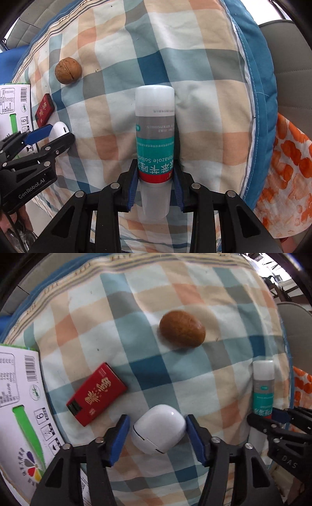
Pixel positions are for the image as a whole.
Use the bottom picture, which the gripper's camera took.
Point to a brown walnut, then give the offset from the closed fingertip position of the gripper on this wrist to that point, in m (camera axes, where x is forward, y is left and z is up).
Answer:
(182, 329), offset (-0.045, -0.021, 0.079)

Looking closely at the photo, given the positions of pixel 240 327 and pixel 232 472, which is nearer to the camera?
pixel 240 327

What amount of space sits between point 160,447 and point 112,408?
6.0 centimetres

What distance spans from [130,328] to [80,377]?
70mm

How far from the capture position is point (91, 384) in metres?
0.102

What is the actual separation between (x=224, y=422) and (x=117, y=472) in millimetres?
150

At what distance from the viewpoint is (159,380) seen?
0.357 feet

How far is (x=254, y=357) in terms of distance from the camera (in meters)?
0.109

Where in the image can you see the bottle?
(263,387)

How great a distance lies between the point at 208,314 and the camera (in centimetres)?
10.0

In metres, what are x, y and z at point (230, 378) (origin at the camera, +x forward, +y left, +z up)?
(0.112, -0.080, 0.008)

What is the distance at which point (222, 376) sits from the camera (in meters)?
0.111

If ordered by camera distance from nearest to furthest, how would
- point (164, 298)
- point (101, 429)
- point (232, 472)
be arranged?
point (164, 298), point (101, 429), point (232, 472)

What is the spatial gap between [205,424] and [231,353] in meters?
0.083

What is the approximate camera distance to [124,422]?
10.0 cm

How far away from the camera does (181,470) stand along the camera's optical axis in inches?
5.02

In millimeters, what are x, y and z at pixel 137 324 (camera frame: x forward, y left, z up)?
(97, 17, 55)

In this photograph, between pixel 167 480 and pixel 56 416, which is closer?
pixel 56 416

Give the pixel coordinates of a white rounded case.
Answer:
(158, 429)

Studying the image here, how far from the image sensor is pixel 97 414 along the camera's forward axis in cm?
10.8

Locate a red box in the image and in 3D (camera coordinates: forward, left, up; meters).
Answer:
[97,394], at (0.104, 0.056, -0.008)
